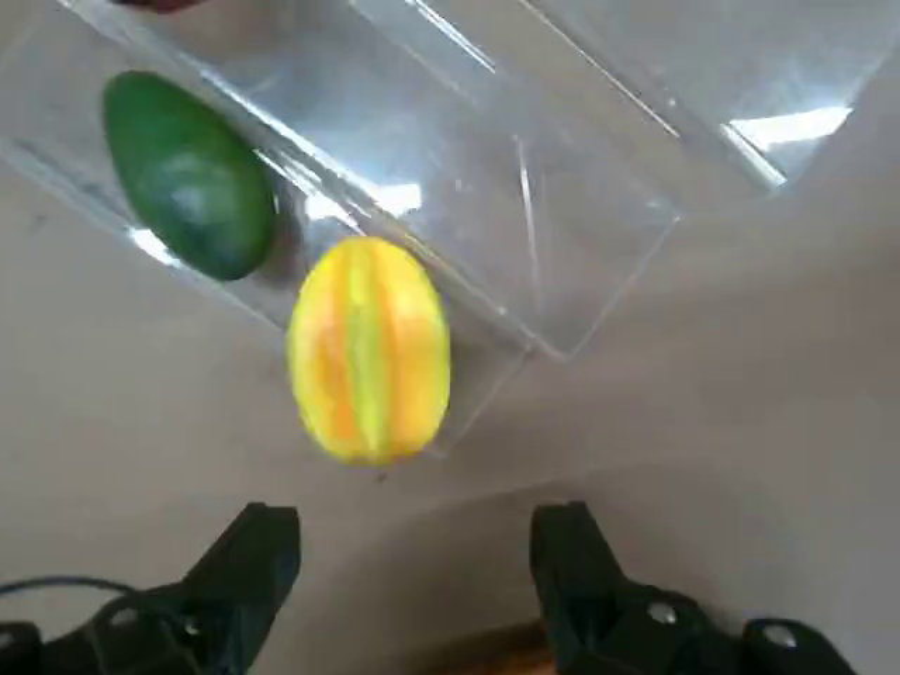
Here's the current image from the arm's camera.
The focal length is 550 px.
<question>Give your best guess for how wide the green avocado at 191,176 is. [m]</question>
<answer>0.053 meters</answer>
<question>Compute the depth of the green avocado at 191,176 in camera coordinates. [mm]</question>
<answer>214 millimeters</answer>
